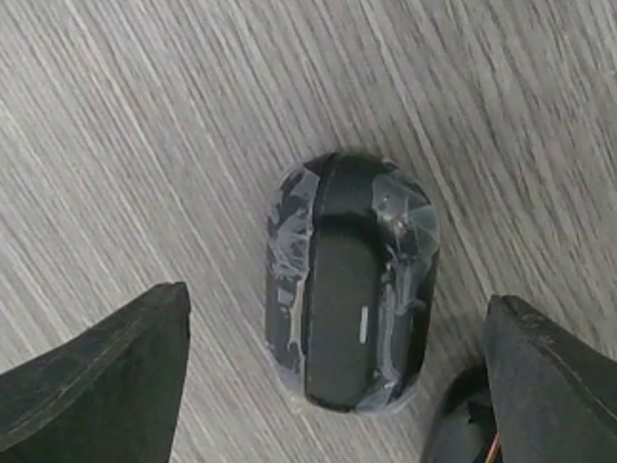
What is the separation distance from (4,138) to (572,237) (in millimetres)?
149

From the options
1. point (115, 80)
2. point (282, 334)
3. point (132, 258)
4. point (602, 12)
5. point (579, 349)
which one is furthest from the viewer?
point (132, 258)

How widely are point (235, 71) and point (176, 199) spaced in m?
0.04

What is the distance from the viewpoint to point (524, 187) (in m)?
0.16

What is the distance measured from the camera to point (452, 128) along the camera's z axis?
0.523 ft

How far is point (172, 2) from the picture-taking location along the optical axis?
0.17 metres

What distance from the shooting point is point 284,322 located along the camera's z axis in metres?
0.16

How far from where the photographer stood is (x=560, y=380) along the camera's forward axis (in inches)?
3.88

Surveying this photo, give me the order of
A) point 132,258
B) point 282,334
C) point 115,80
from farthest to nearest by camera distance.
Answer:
point 132,258, point 115,80, point 282,334

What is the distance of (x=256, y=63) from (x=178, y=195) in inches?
1.71

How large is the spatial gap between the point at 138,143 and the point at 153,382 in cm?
8.1

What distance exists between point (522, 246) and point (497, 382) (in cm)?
3.9

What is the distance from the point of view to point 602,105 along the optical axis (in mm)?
146

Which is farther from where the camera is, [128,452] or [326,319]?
[326,319]

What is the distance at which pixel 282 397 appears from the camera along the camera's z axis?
0.699 ft

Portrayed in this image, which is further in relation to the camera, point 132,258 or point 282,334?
point 132,258

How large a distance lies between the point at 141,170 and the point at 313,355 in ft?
0.23

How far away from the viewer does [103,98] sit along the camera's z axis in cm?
18.8

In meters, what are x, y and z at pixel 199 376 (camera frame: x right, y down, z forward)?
(-0.032, 0.042, 0.221)

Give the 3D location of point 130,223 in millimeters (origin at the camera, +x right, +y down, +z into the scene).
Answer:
(-48, -2, 204)

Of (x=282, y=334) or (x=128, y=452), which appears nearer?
(x=128, y=452)

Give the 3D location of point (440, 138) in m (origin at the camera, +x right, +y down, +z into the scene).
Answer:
(0.029, -0.020, 0.161)

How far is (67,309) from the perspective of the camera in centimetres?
22.8
